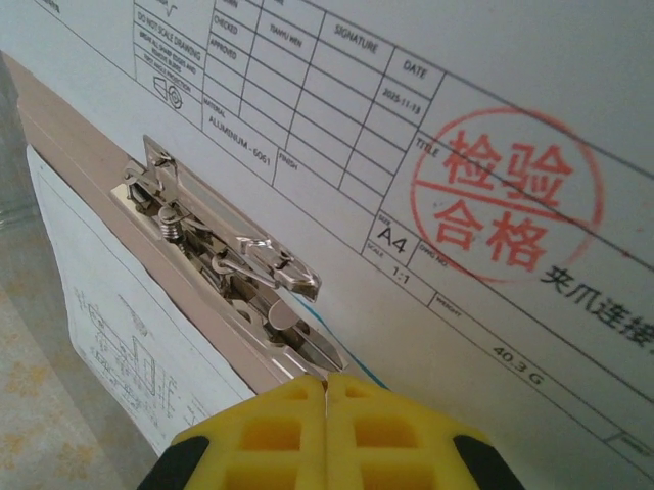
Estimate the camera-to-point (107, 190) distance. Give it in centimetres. Somewhere near 16.1 centimeters.
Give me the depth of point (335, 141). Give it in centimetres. Estimated at 7.6 centimeters.
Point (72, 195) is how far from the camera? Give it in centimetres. Close to 19.2 centimeters.
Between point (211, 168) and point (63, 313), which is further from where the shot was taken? Point (63, 313) sits farther back.
